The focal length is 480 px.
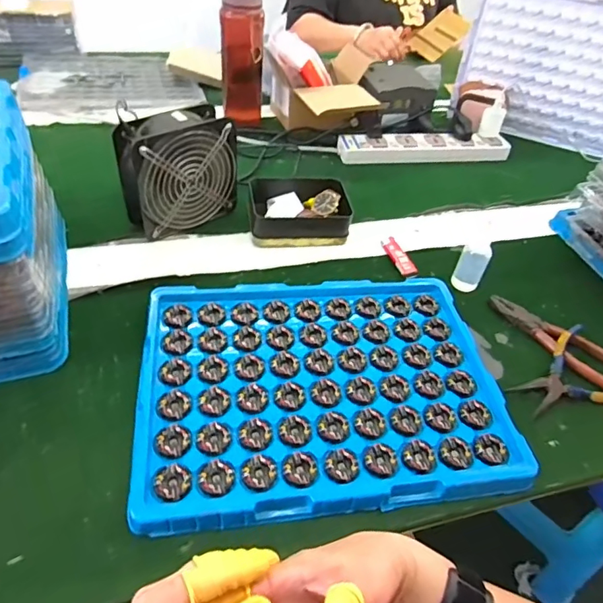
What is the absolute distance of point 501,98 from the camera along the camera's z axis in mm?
915

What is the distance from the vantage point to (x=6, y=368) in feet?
1.577

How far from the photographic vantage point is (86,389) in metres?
0.495

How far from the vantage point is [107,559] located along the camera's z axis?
1.269ft

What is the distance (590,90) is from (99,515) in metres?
1.042

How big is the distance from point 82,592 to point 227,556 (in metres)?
0.137

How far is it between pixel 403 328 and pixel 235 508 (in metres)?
0.286

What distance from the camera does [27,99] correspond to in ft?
3.018

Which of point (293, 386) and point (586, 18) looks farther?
point (586, 18)

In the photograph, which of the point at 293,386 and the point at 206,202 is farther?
the point at 206,202

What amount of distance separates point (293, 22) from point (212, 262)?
0.989 metres

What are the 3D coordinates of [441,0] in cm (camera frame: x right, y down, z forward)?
(43.0, -92.5, 147.5)

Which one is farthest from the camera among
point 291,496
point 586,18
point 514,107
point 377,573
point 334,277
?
point 514,107

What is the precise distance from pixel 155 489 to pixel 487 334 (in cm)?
42.4

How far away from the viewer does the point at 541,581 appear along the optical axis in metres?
1.078

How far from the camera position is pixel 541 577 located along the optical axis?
108.1 cm

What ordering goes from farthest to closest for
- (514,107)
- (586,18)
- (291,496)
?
(514,107)
(586,18)
(291,496)

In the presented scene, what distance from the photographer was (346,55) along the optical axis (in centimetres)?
94.0

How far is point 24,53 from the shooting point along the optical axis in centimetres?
103.5

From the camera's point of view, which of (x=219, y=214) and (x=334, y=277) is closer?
(x=334, y=277)

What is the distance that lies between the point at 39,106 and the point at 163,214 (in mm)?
474

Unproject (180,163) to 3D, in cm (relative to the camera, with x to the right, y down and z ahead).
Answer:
(-15.6, -17.8, 61.6)

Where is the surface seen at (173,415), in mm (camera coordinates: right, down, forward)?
(-124, 111, 466)
